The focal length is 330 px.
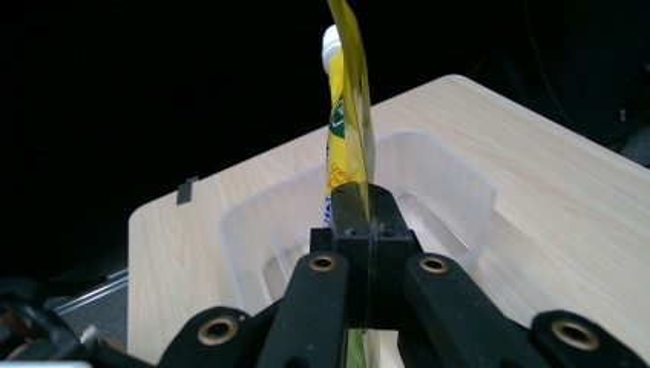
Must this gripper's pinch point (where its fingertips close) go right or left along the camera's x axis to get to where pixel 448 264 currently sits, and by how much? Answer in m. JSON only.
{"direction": "right", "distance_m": 0.017}

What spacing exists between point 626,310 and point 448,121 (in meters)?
0.31

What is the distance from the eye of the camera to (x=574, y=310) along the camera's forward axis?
0.29m

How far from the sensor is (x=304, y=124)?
105.9cm

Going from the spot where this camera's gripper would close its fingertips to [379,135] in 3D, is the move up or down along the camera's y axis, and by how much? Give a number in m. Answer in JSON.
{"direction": "up", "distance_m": 0.085}

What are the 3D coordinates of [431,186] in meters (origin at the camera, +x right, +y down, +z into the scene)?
(0.122, 0.001, 0.377)

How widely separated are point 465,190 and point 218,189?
34.5 cm

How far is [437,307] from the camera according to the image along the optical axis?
58 mm

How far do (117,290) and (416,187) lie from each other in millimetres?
1234

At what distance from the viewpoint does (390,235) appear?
79 millimetres

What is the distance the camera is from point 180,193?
510mm

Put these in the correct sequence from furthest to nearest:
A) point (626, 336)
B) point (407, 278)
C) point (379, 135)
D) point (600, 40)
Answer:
point (600, 40) > point (379, 135) > point (626, 336) > point (407, 278)

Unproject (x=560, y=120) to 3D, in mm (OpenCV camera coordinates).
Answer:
(926, -254, 1293)

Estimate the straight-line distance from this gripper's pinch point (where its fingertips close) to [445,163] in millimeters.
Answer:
260

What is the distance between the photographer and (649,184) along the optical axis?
1.197 ft

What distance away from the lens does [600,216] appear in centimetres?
34.8

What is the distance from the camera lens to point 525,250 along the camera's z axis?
1.108 ft

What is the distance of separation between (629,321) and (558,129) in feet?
0.88

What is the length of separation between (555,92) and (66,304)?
1.95 m

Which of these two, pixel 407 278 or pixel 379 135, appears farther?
pixel 379 135

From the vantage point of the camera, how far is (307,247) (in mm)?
392

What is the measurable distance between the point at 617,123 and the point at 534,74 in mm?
340

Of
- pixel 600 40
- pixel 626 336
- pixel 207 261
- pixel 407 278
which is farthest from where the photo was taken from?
pixel 600 40

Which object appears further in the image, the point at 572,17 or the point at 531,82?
the point at 531,82

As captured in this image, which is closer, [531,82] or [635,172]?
[635,172]

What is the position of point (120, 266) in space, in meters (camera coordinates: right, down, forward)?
(-0.768, 0.305, 1.246)

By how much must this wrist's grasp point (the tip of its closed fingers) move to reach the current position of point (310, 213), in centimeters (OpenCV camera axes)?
(-2.4, 2.4, 26.6)
